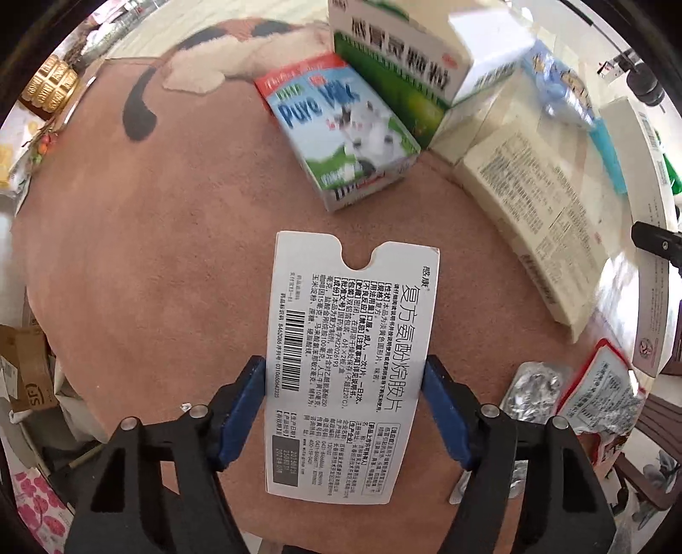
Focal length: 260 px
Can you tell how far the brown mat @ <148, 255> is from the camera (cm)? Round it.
Approx. 17 cm.
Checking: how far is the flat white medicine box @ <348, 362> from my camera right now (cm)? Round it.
Approx. 11 cm.
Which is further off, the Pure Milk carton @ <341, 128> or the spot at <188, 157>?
The spot at <188, 157>.
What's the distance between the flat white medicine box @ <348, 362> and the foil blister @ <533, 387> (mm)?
Approx. 166 mm.
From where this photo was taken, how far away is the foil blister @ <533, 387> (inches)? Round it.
Approx. 6 in.
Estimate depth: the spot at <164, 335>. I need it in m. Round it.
Approx. 0.17 m.
